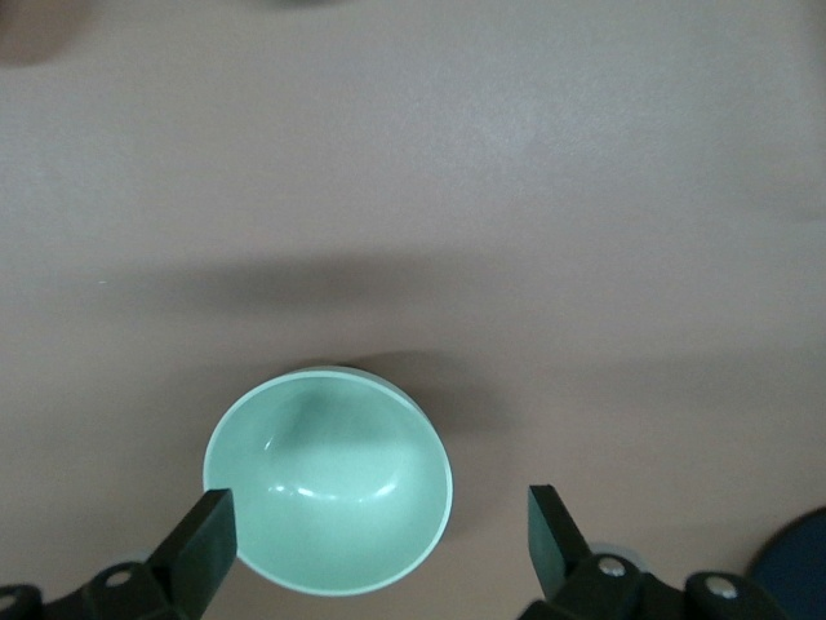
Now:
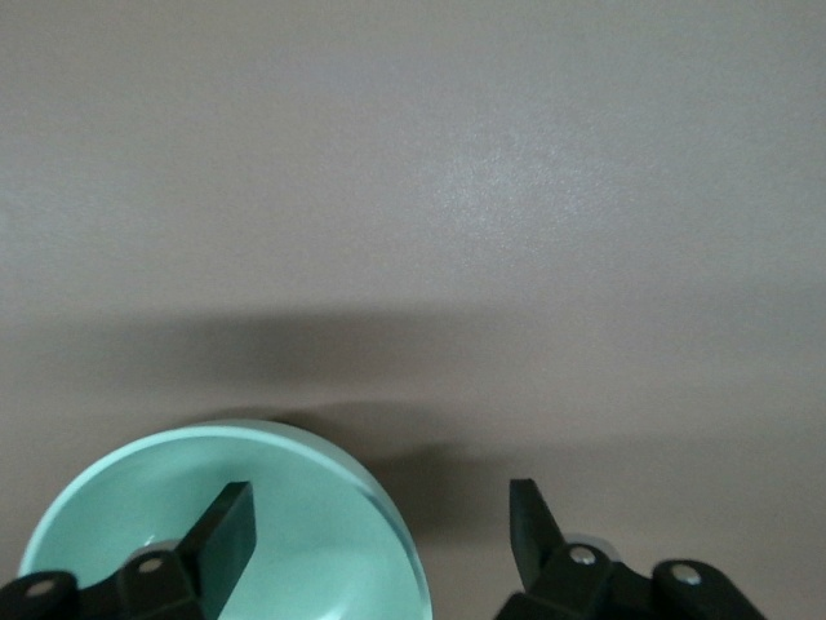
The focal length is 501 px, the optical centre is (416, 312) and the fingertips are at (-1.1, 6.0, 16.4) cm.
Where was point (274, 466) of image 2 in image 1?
[347, 393]
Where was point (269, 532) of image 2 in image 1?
[342, 433]
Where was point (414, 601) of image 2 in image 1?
[443, 486]
